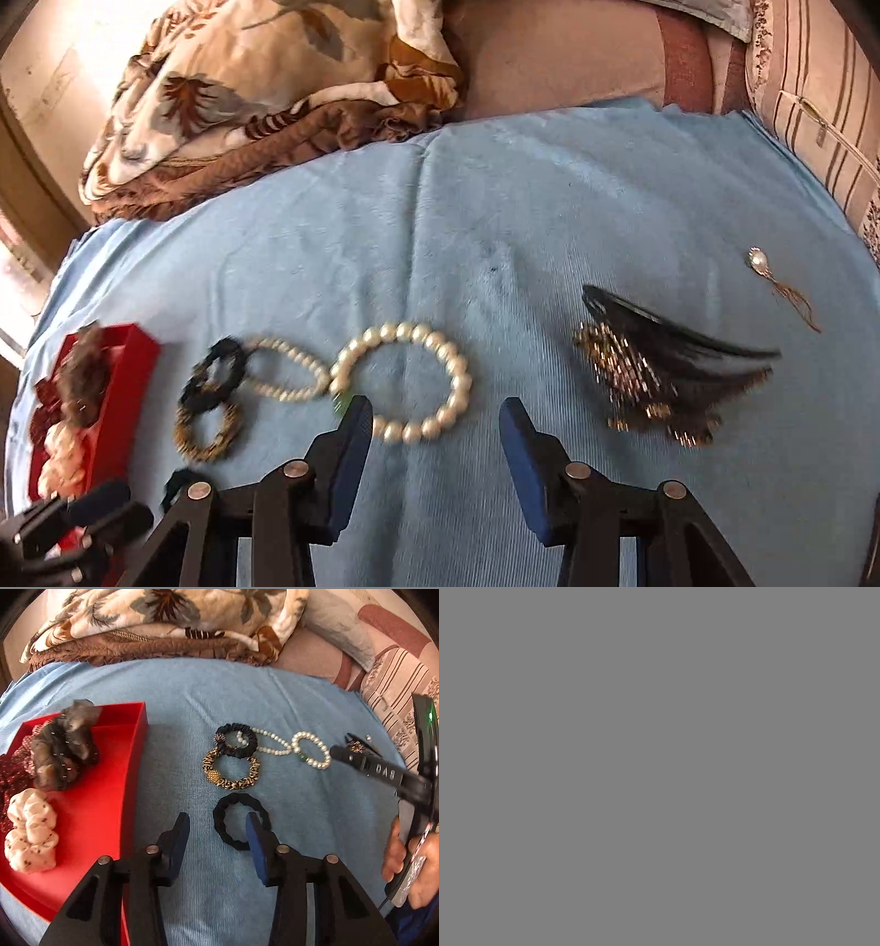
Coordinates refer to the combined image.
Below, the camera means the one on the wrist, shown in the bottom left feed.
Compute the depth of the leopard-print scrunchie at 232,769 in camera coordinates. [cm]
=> 18.2
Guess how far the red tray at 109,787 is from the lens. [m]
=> 0.140
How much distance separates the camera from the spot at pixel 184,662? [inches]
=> 11.6
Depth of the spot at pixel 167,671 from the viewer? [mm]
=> 264
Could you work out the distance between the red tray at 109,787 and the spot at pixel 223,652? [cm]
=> 36.3
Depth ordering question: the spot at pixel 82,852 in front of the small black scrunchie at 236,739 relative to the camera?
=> Yep
